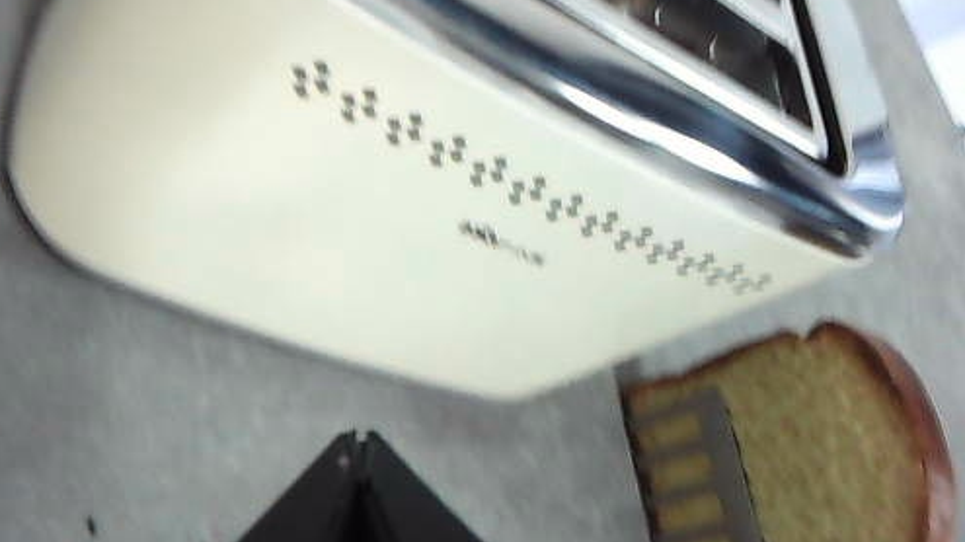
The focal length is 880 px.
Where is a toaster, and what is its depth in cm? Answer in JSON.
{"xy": [480, 104], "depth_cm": 20.4}
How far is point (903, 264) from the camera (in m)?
0.708
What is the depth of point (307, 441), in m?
0.336
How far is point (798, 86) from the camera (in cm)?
27.1
